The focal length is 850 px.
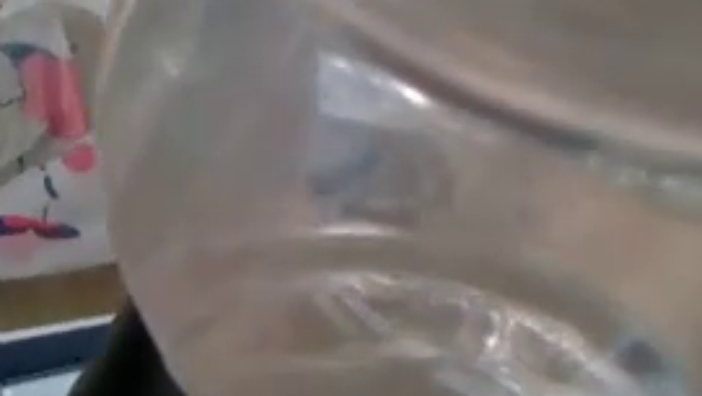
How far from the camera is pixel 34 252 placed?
0.812 ft

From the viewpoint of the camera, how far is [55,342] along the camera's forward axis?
216 mm

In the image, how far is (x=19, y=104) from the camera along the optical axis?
348 millimetres

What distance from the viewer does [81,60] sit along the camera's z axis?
0.370m

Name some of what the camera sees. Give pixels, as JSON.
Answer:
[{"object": "clear water bottle", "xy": [607, 179]}]
